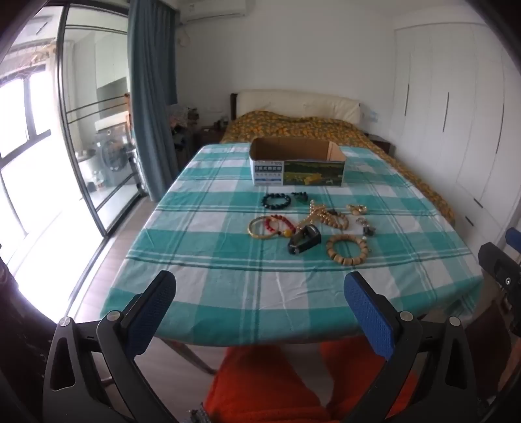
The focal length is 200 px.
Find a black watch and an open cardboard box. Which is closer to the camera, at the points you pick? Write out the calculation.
Black watch: at (304, 243), depth ≈ 35.7 cm
Open cardboard box: at (296, 162), depth ≈ 53.7 cm
Compare the depths: 35.7 < 53.7
Closer to the camera: black watch
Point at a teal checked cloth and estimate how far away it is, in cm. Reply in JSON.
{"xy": [228, 277], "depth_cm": 32.8}
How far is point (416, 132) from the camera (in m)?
1.805
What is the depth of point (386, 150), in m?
2.300
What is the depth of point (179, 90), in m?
2.251
